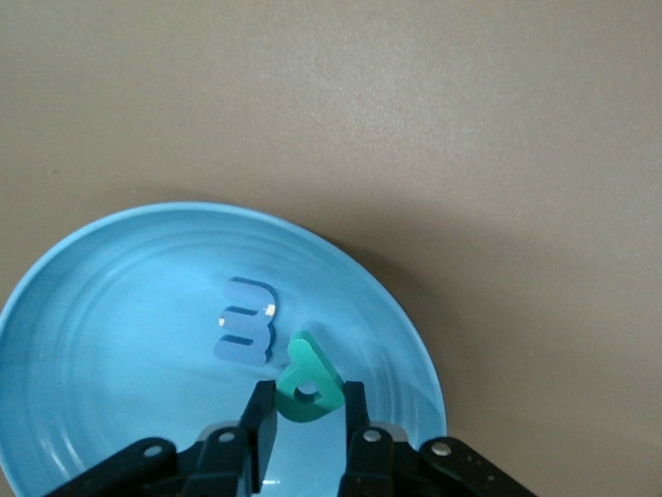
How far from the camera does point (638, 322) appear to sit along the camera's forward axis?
0.171m

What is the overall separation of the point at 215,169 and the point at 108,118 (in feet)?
0.167

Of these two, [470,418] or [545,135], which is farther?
[470,418]

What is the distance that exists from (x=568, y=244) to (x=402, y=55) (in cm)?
10.3

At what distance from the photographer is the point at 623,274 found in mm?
167

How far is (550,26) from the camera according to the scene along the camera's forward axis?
0.149 metres

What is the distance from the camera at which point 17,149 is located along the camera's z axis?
175 mm

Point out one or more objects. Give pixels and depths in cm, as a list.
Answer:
- blue plate (104, 312): 18.0 cm

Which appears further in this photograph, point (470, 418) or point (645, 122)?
point (470, 418)

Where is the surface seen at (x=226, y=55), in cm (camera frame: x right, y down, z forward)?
(-4.4, -8.0, 16.1)

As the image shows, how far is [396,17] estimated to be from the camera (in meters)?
0.153

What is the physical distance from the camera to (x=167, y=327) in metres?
0.181

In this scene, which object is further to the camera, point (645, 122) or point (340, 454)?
point (340, 454)

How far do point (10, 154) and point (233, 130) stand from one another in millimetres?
102

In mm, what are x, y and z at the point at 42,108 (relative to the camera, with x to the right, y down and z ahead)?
(-125, -62, 171)

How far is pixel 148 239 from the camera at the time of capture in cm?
16.4

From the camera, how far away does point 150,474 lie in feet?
0.334

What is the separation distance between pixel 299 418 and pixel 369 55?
0.142 meters
